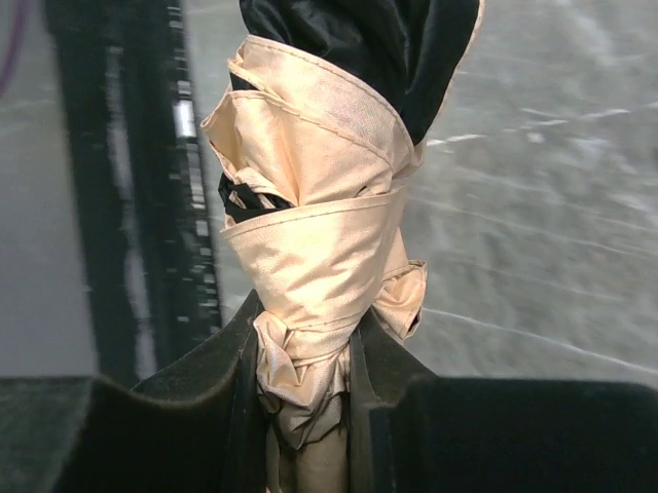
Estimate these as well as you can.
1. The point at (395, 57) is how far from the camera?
4.1 in
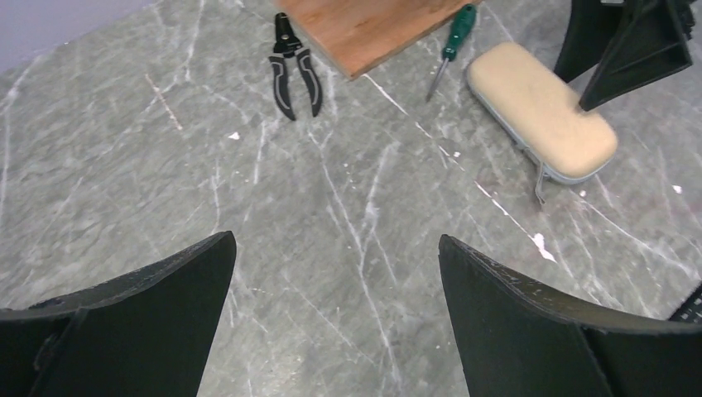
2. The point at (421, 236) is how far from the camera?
14.6 in
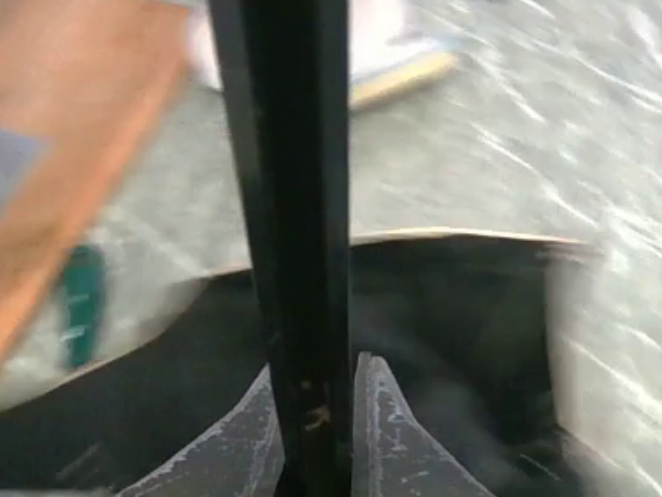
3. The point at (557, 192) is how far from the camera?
21.9 in
